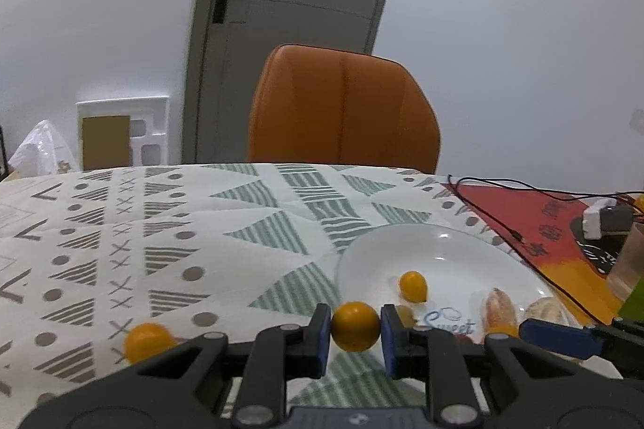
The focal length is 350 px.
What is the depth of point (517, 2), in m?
0.843
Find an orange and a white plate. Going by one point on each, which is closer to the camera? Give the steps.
Orange: pixel (354, 326), depth ≈ 13.2 cm
White plate: pixel (458, 265), depth ≈ 33.5 cm
Depths: 13.2 < 33.5
Closer to the camera: orange
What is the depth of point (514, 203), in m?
0.591
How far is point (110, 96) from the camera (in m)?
1.190
